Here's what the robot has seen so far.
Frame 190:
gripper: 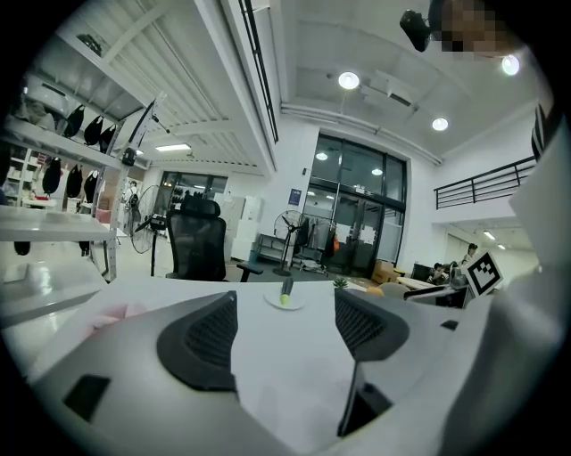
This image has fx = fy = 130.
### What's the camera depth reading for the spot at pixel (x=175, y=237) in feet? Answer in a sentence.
The spot at pixel (x=175, y=237) is at a depth of 2.5 feet.

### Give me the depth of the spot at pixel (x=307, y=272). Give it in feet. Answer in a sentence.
The camera is separated from the spot at pixel (x=307, y=272) by 10.8 feet.

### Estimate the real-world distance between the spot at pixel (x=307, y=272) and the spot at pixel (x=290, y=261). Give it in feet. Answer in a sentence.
In the real scene, the spot at pixel (x=307, y=272) and the spot at pixel (x=290, y=261) are separated by 1.7 feet, point to point.

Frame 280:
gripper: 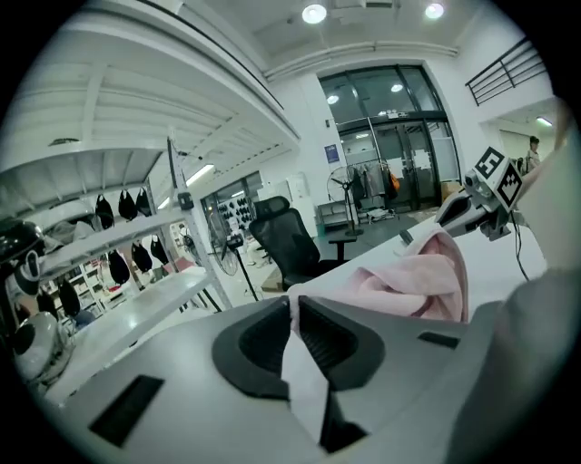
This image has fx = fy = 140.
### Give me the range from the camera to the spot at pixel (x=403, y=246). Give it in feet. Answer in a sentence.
The range from the camera to the spot at pixel (x=403, y=246) is 1.6 feet.

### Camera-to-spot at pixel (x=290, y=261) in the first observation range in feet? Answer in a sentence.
The estimated depth of the spot at pixel (x=290, y=261) in the first observation from the camera is 11.2 feet.

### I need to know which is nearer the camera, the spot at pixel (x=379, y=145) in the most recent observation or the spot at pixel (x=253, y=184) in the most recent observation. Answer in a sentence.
From the camera's viewpoint, the closer of the spot at pixel (x=379, y=145) in the most recent observation and the spot at pixel (x=253, y=184) in the most recent observation is the spot at pixel (x=379, y=145) in the most recent observation.

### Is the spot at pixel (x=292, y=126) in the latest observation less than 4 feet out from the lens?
No

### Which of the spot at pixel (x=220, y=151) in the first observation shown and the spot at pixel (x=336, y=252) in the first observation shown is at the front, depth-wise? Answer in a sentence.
Looking at the spot at pixel (x=220, y=151) in the first observation shown and the spot at pixel (x=336, y=252) in the first observation shown, the camera sits closer to the spot at pixel (x=220, y=151) in the first observation shown.

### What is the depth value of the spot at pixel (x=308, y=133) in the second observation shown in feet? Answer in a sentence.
The distance from the camera to the spot at pixel (x=308, y=133) in the second observation shown comes out to 10.0 feet.

